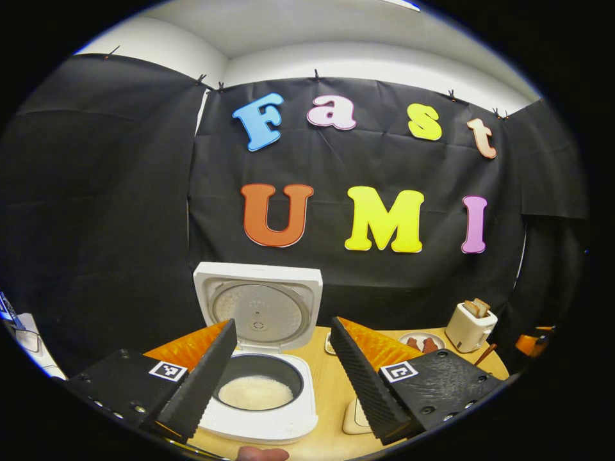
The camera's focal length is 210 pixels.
> Identify whichever of the point at (236, 273) and the point at (294, 169) lies farther from the camera.
Options: the point at (294, 169) | the point at (236, 273)
the point at (294, 169)
> What is the distance between the camera and the point at (389, 224)?
Options: 14.8in | 30.9in
30.9in
> How far is the point at (377, 364) from where the picture was taken?
Options: 3.1in | 6.6in
3.1in
> When you look at this photo, can you tell me which of the two, the point at (312, 329) or the point at (421, 315), is positioned farther away from the camera that took it?
Options: the point at (421, 315) | the point at (312, 329)
the point at (421, 315)
> How far is the point at (223, 218) from where the picture was taken?
Options: 22.8in | 50.7in | 34.0in
34.0in
